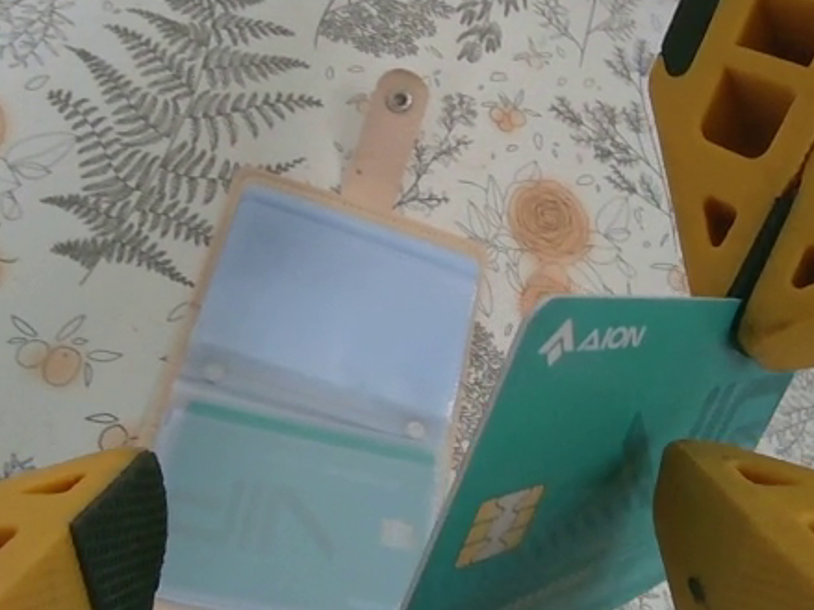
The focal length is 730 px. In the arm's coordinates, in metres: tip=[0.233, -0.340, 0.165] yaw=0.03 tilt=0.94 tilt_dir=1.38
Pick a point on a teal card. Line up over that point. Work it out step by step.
Teal card: pixel (542, 544)
Spot straight below the gripper: (407, 481)
Gap right in the picture ≈ 0.016 m
Gap up in the picture ≈ -0.007 m
Picture right, in the arm's axes = (cos(yaw), sin(yaw)) = (cos(0.03), sin(0.03)) = (1.000, 0.030)
Picture up, in the arm's axes = (-sin(yaw), cos(yaw)) = (-0.030, 1.000)
Move = gap right × picture right + gap up × picture up = 0.016 × (1.000, 0.030) + (-0.007) × (-0.030, 1.000) = (0.016, -0.007) m
Target = tip + move = (0.233, -0.340) + (0.016, -0.007) = (0.249, -0.347) m
Distance to move = √(0.016² + (-0.007)²) = 0.017 m
Lined up before the move (within 0.02 m)? 0.017 < 0.02, so yes
